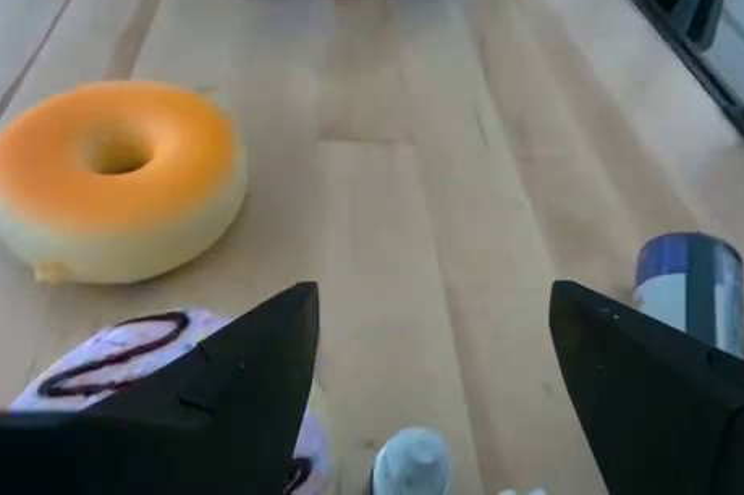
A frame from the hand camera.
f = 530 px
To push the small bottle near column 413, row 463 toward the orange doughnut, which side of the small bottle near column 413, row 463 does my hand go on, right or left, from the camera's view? right
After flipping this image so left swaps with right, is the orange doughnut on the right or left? right
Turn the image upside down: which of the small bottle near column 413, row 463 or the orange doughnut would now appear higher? the small bottle
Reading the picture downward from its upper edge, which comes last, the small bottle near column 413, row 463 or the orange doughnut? the small bottle
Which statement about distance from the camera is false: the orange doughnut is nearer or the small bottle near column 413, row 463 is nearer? the orange doughnut is nearer
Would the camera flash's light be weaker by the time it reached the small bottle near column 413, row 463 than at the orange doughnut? no
